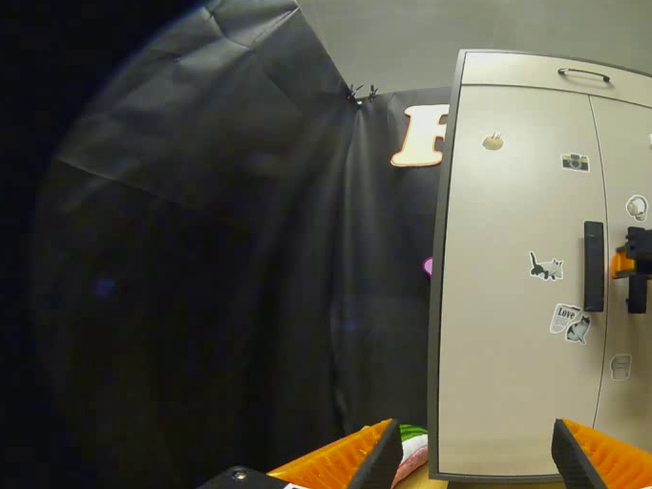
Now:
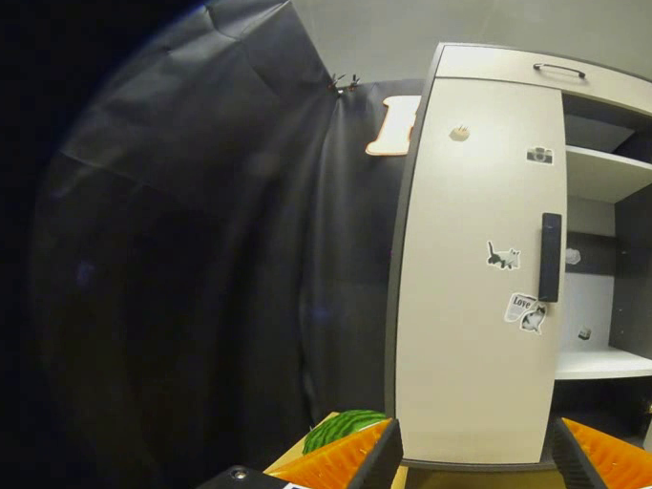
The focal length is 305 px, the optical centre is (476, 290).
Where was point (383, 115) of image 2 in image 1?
[405, 125]
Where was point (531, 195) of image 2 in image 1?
[570, 203]
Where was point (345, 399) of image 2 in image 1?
[377, 413]
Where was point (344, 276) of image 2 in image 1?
[375, 289]
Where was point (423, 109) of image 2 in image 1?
[453, 118]
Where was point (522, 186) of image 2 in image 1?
[560, 194]
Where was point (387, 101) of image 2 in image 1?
[408, 111]
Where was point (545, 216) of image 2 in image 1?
[587, 224]
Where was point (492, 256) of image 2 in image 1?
[534, 267]
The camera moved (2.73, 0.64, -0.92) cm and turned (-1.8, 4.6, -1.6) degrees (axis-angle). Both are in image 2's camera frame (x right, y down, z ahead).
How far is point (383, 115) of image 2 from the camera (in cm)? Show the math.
In image 1: (405, 125)
Lens distortion: too large to triangulate
Depth by eye ≈ 85.0 cm
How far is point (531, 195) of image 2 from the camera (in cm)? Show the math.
In image 1: (570, 203)
Lens distortion: too large to triangulate
Depth by eye ≈ 45.2 cm
